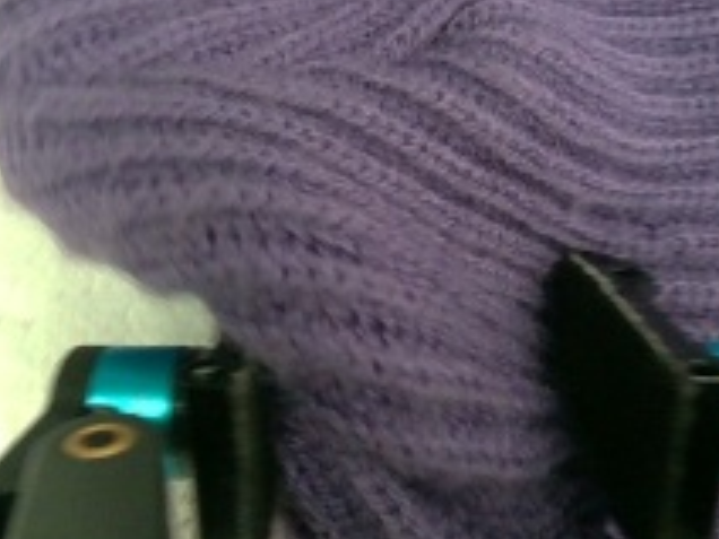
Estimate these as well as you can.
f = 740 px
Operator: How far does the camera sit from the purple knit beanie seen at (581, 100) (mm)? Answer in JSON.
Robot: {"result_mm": 89}
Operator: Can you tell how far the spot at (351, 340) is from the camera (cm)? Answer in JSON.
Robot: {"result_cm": 7.8}
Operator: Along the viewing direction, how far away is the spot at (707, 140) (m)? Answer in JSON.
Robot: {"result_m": 0.093}
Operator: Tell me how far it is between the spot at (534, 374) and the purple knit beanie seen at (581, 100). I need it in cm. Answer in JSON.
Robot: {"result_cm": 3.4}
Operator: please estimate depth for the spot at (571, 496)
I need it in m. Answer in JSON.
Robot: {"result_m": 0.087}
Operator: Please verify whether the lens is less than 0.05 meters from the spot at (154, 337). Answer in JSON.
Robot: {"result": false}
